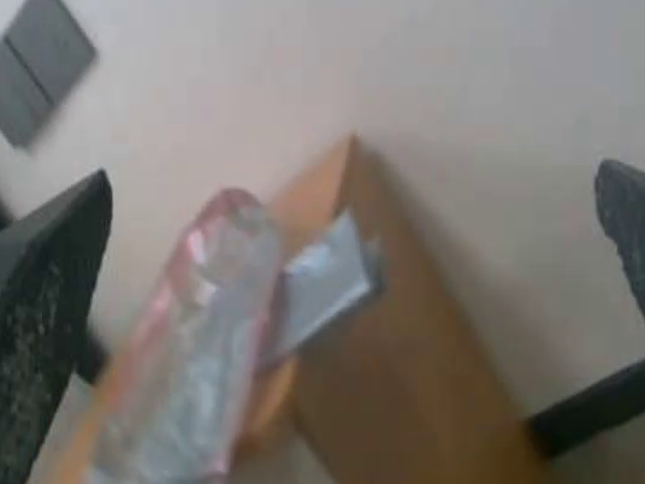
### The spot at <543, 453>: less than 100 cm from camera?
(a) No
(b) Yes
b

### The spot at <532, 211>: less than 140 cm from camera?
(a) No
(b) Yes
b

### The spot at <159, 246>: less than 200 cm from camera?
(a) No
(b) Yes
b

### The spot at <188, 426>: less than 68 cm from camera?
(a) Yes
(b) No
a

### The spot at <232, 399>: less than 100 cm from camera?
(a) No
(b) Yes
b

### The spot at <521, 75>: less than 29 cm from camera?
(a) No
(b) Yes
a

